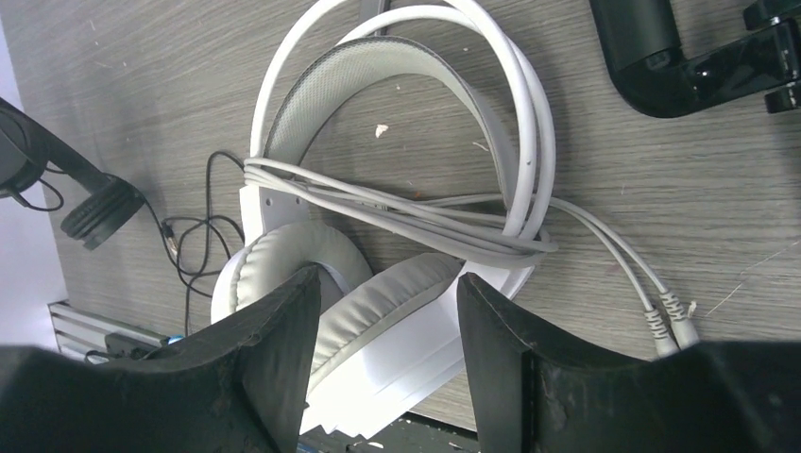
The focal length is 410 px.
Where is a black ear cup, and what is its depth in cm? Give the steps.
Pixel: (101, 214)
Edge pixels: (89, 198), (116, 229)
Size in the image = √((116 − 89)² + (229 − 198)²) = 41 px
Physical size ≈ 3.3 cm
Depth = focal length × physical size / size in the image = 410 × 3.3 / 41 = 33.0 cm
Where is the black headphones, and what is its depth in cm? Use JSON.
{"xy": [31, 148], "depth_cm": 29.2}
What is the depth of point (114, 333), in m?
0.524
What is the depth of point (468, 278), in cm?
13.3
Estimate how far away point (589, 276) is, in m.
0.202
